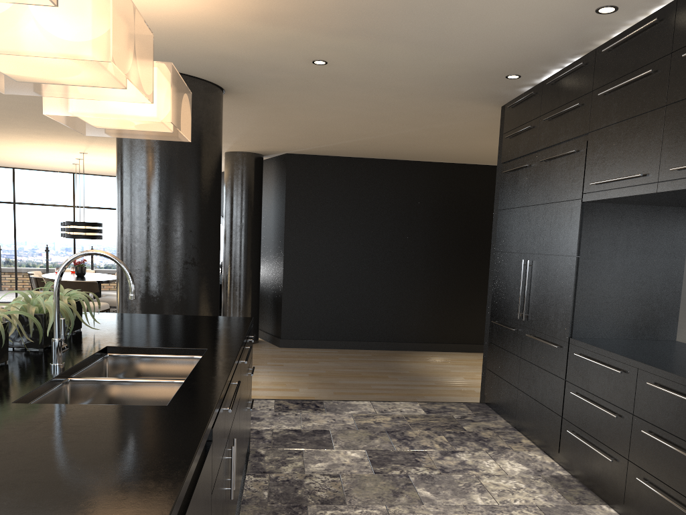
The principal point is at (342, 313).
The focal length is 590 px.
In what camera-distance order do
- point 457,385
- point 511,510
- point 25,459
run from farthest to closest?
1. point 457,385
2. point 511,510
3. point 25,459

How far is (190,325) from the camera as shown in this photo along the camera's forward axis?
319cm

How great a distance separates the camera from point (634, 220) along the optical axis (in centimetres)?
356

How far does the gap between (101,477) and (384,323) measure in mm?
7533

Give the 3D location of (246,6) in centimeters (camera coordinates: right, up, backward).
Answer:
(-50, 159, -306)

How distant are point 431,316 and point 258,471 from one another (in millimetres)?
5646

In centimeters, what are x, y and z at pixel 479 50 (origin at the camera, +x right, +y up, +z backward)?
(83, 160, -358)

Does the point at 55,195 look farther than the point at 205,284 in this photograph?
Yes

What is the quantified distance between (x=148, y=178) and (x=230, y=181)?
160 inches

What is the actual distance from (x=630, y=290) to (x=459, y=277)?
16.6 feet

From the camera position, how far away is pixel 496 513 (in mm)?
3001

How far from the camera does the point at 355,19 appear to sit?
10.4ft

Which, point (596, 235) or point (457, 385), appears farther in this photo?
point (457, 385)

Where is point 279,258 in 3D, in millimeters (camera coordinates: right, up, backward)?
(-922, 802, -8522)

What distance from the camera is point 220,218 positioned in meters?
4.93

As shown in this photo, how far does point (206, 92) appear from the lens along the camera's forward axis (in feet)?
15.0

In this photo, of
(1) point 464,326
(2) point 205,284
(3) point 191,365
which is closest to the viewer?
(3) point 191,365

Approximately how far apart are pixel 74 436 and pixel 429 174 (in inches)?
300

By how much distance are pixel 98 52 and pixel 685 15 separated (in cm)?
249

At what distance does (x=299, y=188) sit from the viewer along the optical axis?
827 cm

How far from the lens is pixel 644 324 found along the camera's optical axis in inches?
144

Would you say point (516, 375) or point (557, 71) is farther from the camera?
point (516, 375)

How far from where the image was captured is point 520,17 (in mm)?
3039
